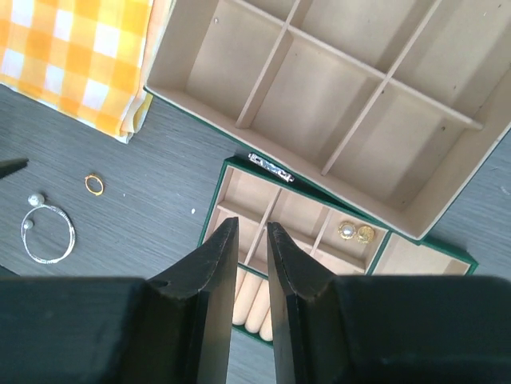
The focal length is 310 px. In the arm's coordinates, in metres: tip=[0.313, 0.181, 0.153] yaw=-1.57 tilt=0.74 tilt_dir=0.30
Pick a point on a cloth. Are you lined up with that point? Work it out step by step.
Cloth: pixel (72, 54)
Going straight down, the gripper lands at: (289, 189)
Error right in the image ≈ -0.218 m
Error up in the image ≈ 0.121 m
Image right, in the arm's axes = (cos(yaw), sin(yaw)) = (cos(-1.57), sin(-1.57)) = (0.001, -1.000)
Image up, in the arm's axes = (-sin(yaw), cos(yaw)) = (1.000, 0.001)
Move = error right * image right + error up * image up = -0.218 * (0.001, -1.000) + 0.121 * (1.000, 0.001) = (0.121, 0.218) m
Goal = tip + move = (0.313, 0.181) + (0.121, 0.218) = (0.434, 0.399) m
Distance to move = sqrt(0.121^2 + 0.218^2) = 0.249 m
Lined up (within 0.02 m)? 0.249 >= 0.02, so no
